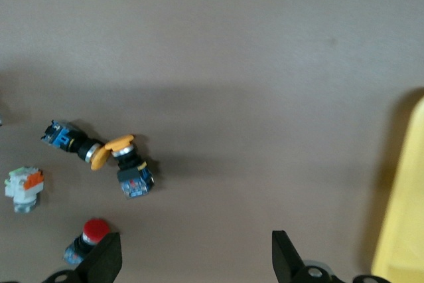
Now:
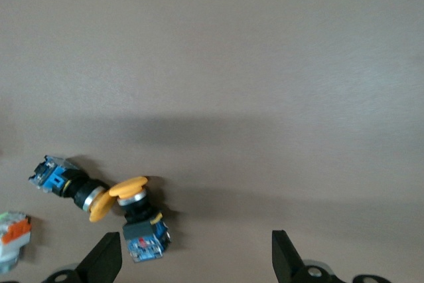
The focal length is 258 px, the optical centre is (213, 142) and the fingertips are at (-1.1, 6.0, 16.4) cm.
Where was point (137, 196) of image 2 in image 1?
[126, 150]
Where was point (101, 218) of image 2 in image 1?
[100, 167]
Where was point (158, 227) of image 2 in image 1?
[144, 172]
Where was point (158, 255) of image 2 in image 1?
[145, 192]
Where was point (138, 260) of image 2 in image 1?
[130, 197]
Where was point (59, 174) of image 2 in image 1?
[64, 134]
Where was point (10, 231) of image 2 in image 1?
[29, 180]
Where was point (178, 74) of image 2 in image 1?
[154, 53]
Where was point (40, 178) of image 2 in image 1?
[50, 137]
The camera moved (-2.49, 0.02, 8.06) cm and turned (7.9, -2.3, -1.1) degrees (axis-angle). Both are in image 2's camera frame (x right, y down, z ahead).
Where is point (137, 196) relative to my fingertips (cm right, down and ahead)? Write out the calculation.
Same point in image 1: (126, 150)
Lens distortion: small, but the shift is too small to rely on once the turn is undone
Depth by eye: about 24.9 cm
Right of the camera = (x - centre x) * depth / focal length = (137 - 213) * 24.9 / 258 = -7.3 cm
Down from the camera = (y - centre y) * depth / focal length = (196 - 142) * 24.9 / 258 = 5.2 cm
From the fingertips = (right, down, depth) - fingertips = (-7.3, 5.2, 24.9) - (-1.1, 6.0, 16.4) = (-6.2, -0.8, 8.5) cm
Is that point where the fingertips would close? no
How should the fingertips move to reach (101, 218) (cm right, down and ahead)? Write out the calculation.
Same point in image 1: (100, 167)
Lens distortion: small
With the camera's turn undone = (100, 167) rotated by (-7.9, 2.3, 1.1) degrees = (109, 201)
Shift in y = 201 - 218 = -17 px
Pixels from centre = 201 - 142 = 59 px
Depth = (focal length * move down - pixels from centre * move ahead) / shift = (258 * 0.02 - 59 * 8.06) / (-17) = (5.16 - 475.54) / (-17) = -470.38 / (-17) = 27.7 cm
Right of the camera = (x - centre x) * depth / focal length = (101 - 213) * 27.7 / 258 = -12.0 cm
Down from the camera = (y - centre y) * depth / focal length = (218 - 142) * 27.7 / 258 = 8.2 cm
From the fingertips = (right, down, depth) - fingertips = (-12.0, 8.2, 27.7) - (-1.1, 6.0, 16.4) = (-10.9, 2.2, 11.3) cm
Is that point where the fingertips would close? no
